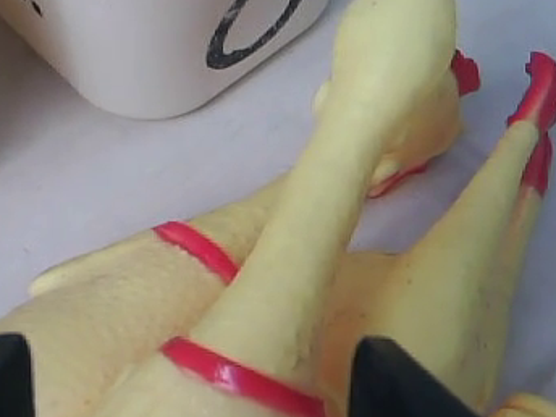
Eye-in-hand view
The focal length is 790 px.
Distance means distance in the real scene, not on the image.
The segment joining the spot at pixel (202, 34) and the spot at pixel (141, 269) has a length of 11 cm.
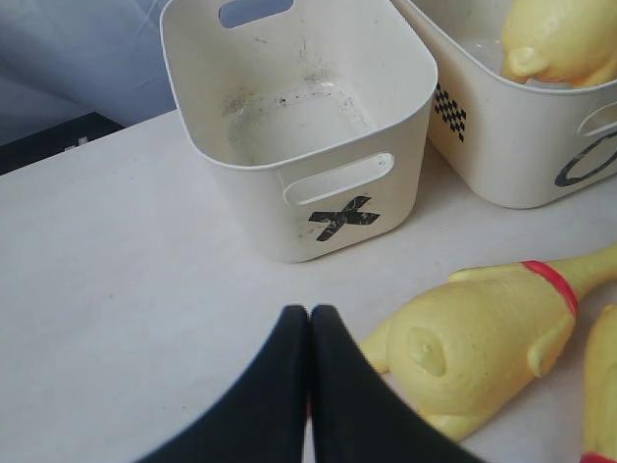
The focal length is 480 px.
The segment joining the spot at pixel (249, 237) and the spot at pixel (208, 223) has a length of 7 cm.
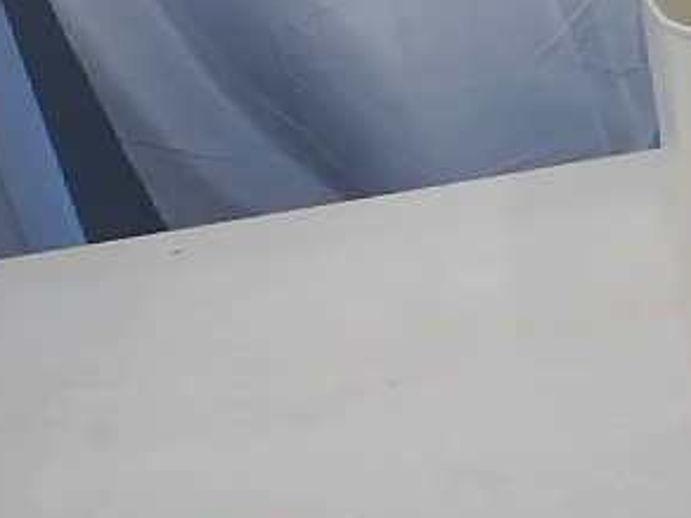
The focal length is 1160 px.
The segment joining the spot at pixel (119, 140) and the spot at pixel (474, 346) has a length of 54 cm.
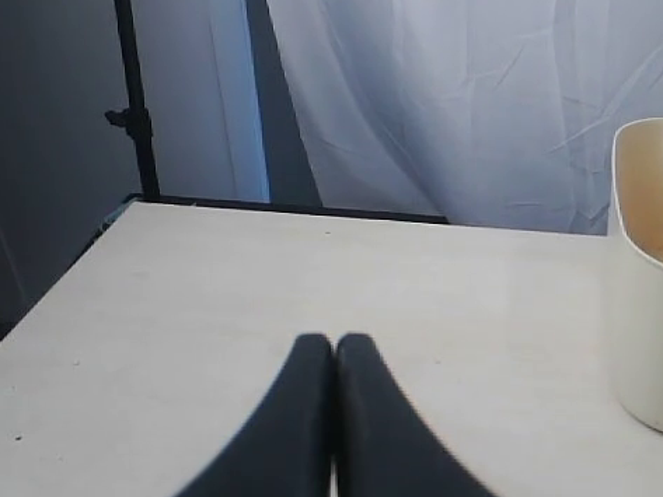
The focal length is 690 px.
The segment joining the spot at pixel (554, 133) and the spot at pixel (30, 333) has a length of 60 cm.
